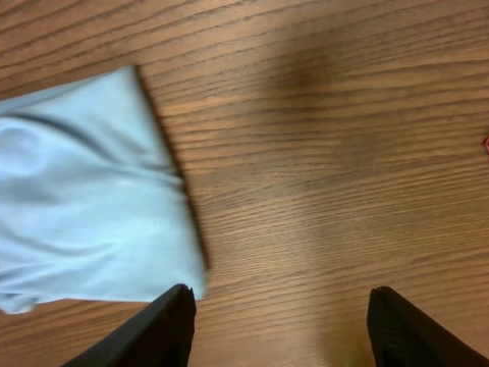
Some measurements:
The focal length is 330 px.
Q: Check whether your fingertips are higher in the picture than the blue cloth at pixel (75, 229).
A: No.
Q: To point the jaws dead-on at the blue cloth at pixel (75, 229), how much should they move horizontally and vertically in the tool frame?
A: Shift 16.5cm left and 7.3cm down.
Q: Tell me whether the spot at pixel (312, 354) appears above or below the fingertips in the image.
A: In the image, the spot at pixel (312, 354) is below the fingertips.
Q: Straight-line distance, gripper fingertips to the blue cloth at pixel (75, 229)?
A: Estimated at 23.4cm.
